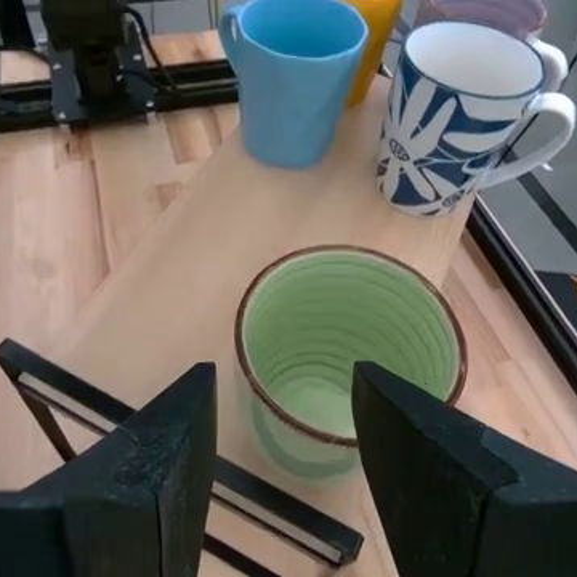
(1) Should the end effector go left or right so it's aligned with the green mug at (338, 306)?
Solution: right
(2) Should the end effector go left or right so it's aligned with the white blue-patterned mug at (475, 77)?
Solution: right
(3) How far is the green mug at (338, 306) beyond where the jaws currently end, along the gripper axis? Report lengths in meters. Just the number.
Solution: 0.126
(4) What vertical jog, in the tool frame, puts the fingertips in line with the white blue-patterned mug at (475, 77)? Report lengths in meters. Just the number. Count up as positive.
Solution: 0.066
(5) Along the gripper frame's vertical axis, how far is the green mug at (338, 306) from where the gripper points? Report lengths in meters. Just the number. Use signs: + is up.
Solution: -0.035
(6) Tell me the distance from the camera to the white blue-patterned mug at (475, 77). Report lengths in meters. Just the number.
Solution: 0.304
